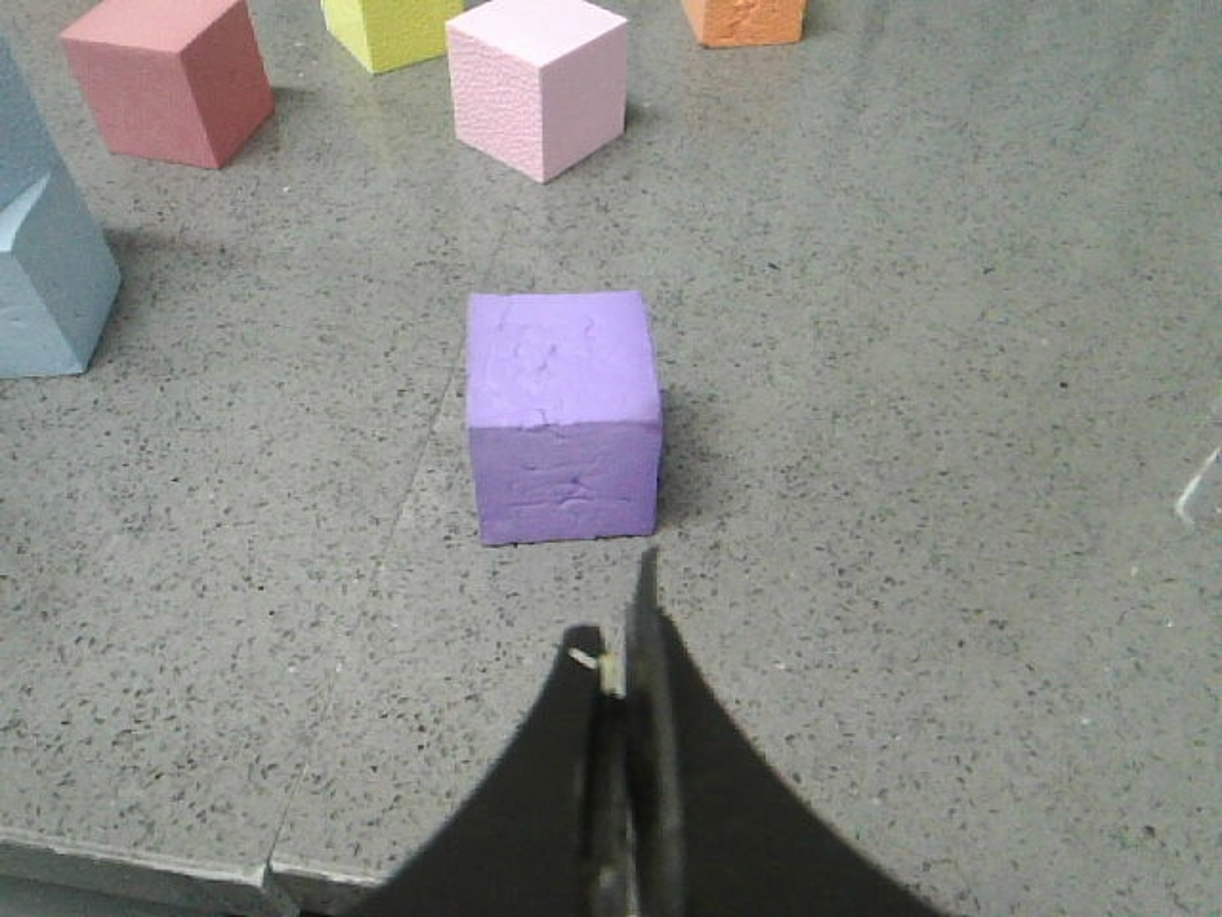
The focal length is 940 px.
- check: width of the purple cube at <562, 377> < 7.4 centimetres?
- yes
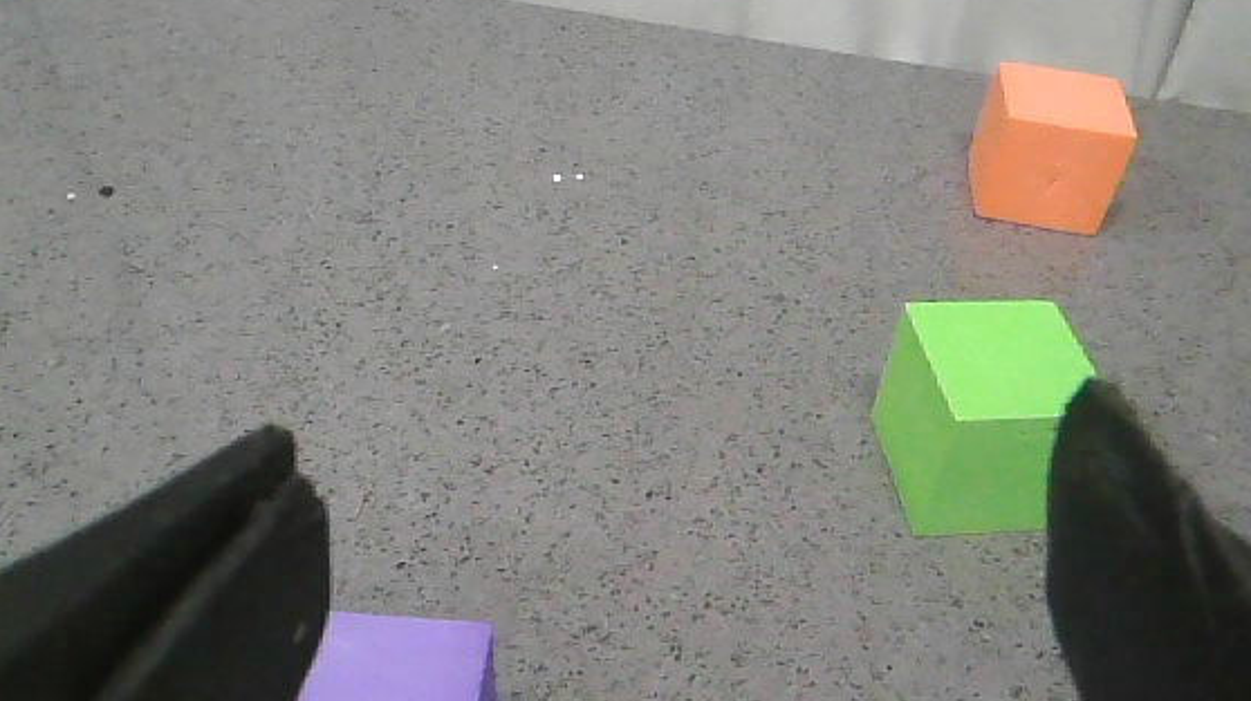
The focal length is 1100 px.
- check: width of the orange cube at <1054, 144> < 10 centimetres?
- yes
